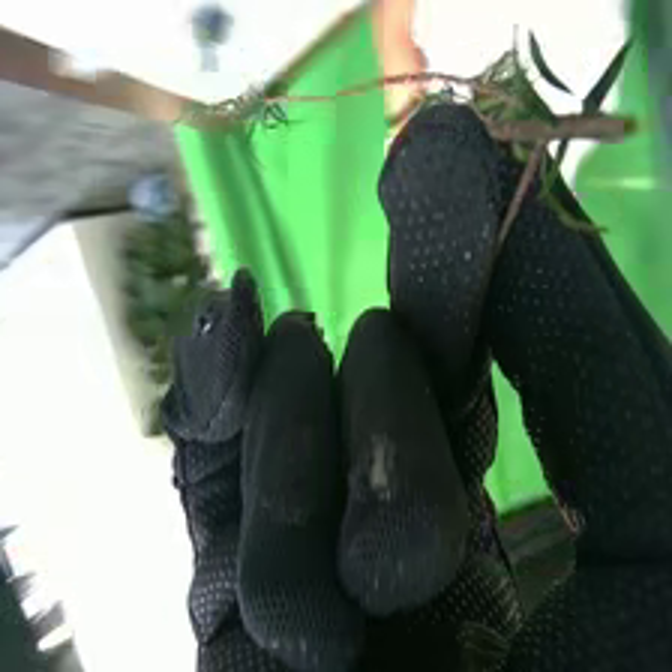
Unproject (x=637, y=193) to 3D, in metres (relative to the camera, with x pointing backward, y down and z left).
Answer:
(-1.228, -0.289, -1.089)

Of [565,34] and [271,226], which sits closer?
[565,34]

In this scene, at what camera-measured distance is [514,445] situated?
1420 mm

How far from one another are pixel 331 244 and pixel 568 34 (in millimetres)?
857

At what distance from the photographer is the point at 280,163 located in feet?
4.540

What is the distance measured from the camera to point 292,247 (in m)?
1.420

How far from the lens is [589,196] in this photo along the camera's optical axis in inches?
49.83

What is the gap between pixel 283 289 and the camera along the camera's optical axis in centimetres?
140.5

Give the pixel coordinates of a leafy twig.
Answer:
(559, 130)

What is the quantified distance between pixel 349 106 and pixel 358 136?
0.073 metres

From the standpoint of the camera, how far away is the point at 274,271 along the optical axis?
4.573 feet

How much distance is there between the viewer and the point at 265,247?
1384 millimetres

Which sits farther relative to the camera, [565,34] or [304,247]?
[304,247]

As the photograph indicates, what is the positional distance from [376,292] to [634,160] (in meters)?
0.964

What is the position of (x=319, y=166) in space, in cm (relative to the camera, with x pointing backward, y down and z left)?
(-136.9, -38.0, 8.1)

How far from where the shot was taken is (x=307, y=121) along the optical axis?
1.350 metres

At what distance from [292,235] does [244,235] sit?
196mm
